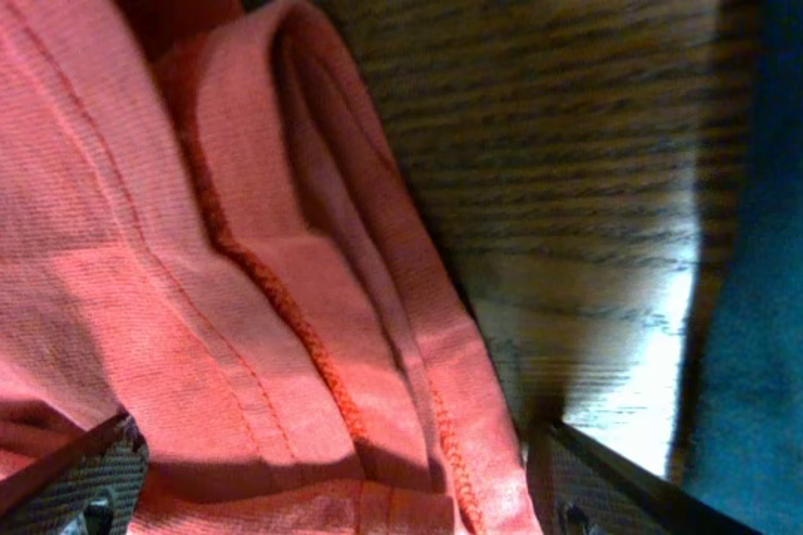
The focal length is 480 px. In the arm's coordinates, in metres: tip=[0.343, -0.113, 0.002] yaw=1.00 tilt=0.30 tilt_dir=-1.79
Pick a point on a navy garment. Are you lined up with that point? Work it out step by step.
Navy garment: pixel (750, 470)
Going straight down, the gripper lands at: (334, 441)
Gap right in the picture ≈ 0.070 m
Gap up in the picture ≈ 0.009 m (as if seen from straight overhead; perspective puts the point's pixel below the landing spot)
Picture right, in the arm's axes = (cos(yaw), sin(yaw)) = (cos(1.00), sin(1.00)) = (0.540, 0.841)
Picture up, in the arm's axes = (-sin(yaw), cos(yaw)) = (-0.841, 0.540)
Move = gap right · picture right + gap up · picture up = 0.070 · (0.540, 0.841) + 0.009 · (-0.841, 0.540) = (0.030, 0.064) m
New position = tip + move = (0.343, -0.113) + (0.030, 0.064) = (0.373, -0.049) m
Distance to move = √(0.030² + 0.064²) = 0.071 m
Lined up (within 0.02 m)? 0.071 ≥ 0.02, so no
